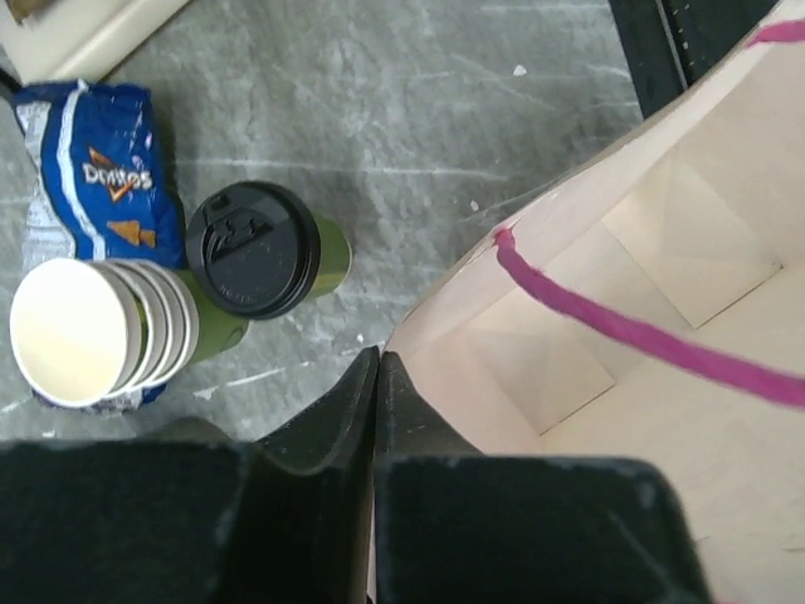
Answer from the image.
Input: To grasp the lid at (253,244), what opening width is needed, in centimeters?
Output: 8.6 centimetres
Input: Along the viewing direction, how far away is the lid at (253,244), in centimeters?
Output: 30.5 centimetres
